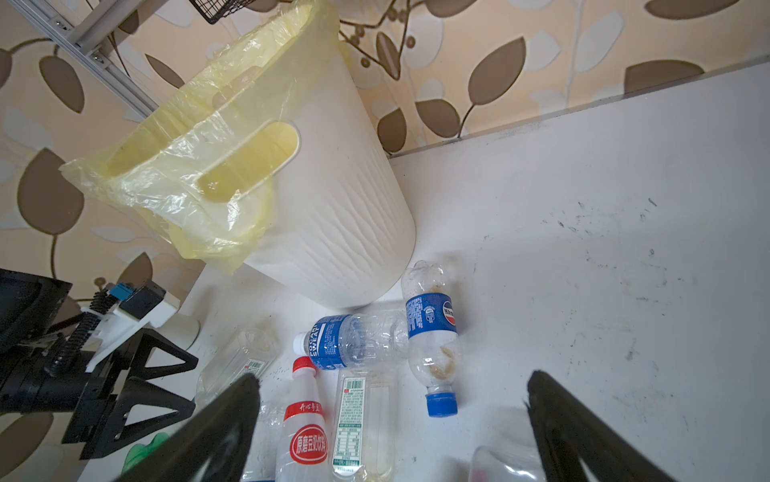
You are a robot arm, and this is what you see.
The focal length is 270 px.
Prompt: From the fingertips, how far forward (along the gripper axis) is the loose yellow bag at <175, 166>?
Options: 18.1 in | 9.6 in | 5.1 in
Response: 5.1 in

Prompt: What planar move lines the claw up with the loose yellow bag at <175, 166>, no forward motion?
Options: 6.2 in to the left; 1.7 in up | 6.2 in to the right; 1.7 in up | 6.2 in to the left; 1.7 in down | 6.2 in to the right; 1.7 in down
Response: 6.2 in to the left; 1.7 in up

Prompt: What side-to-side motion aligns the claw with the blue-capped bottle at <432, 333>?
Options: 1.7 in to the right | 1.7 in to the left
Response: 1.7 in to the right

